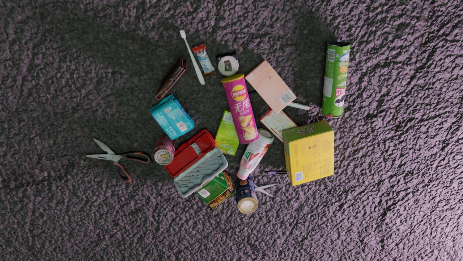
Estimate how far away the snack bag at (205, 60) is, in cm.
100.0
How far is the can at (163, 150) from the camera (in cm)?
109.4
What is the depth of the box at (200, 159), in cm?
111.5
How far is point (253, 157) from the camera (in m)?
1.120
